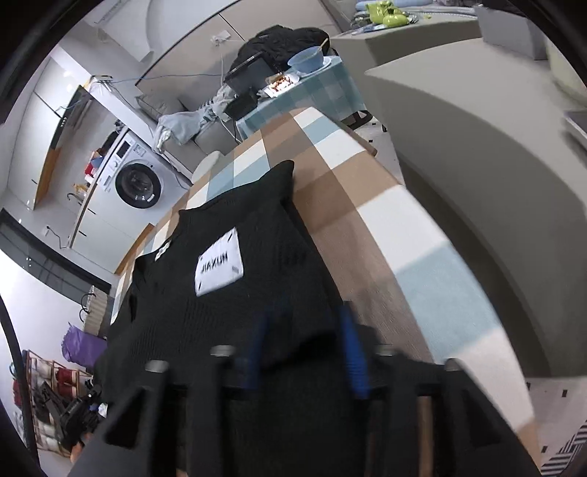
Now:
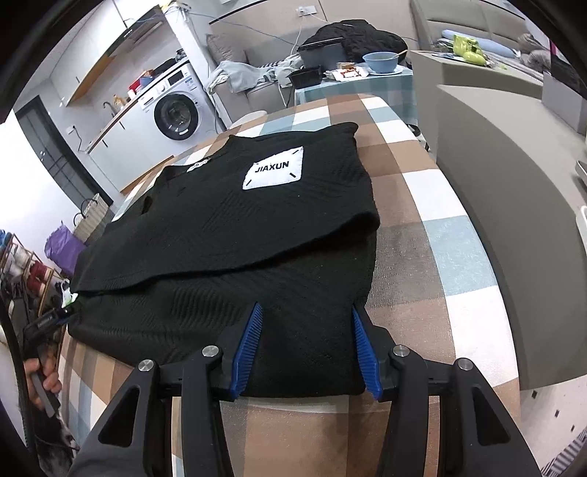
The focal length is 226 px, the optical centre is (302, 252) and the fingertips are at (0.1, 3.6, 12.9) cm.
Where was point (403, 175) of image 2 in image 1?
[357, 211]
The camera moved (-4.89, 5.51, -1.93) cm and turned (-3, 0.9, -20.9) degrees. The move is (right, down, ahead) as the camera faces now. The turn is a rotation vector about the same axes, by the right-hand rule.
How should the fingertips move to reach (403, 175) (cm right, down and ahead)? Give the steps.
Same point in image 1: (357, 211)
Lens distortion: too large to triangulate
Depth ≈ 21.3 cm
Right of the camera ≈ 10.7 cm
Down from the camera ≈ -8.2 cm
Offset = (right, down, depth) - fingertips = (10.7, -8.2, 21.3) - (0.1, 3.6, 12.9) = (10.6, -11.8, 8.4) cm
Between the fingers? no
